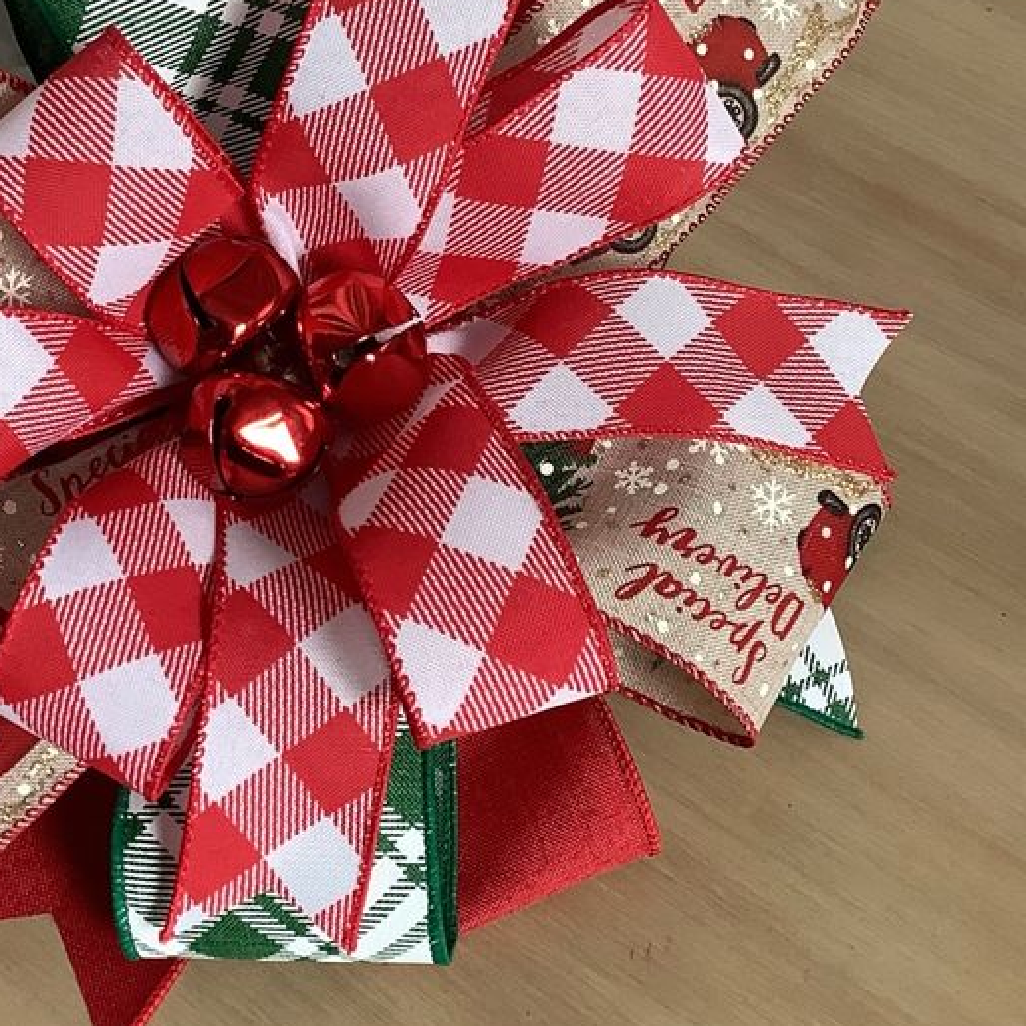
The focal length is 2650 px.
1. Depth to the red jingle bell at (217, 300), please. (Unit: inches)
The camera is 20.2 inches from the red jingle bell at (217, 300).
2. Could you work out the distance between the red jingle bell at (217, 300) and the spot at pixel (582, 911) in inches?
They're about 6.0 inches apart.
3. Tell me how far into the scene the spot at pixel (582, 911) sits, measured from the camera. (Unit: inches)
Depth: 21.9 inches.
4. the camera and the spot at pixel (213, 463) less than 10 inches apart?
No.
5. depth from camera for the spot at pixel (364, 830)
(Unit: inches)
I'd estimate 20.0 inches.
